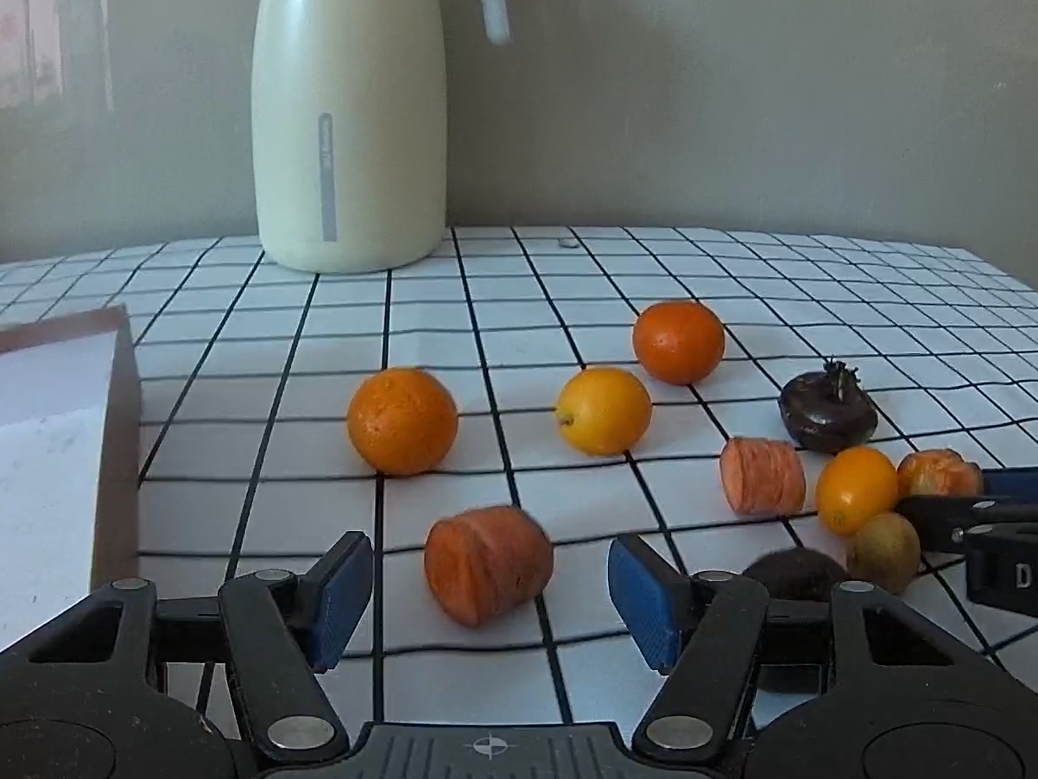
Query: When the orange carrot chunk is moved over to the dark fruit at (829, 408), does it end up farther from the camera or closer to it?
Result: farther
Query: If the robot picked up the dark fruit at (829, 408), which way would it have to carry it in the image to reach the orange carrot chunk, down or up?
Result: down
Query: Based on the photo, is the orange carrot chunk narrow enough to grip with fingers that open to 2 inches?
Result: Yes
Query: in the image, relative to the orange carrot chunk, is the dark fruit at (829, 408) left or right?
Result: right
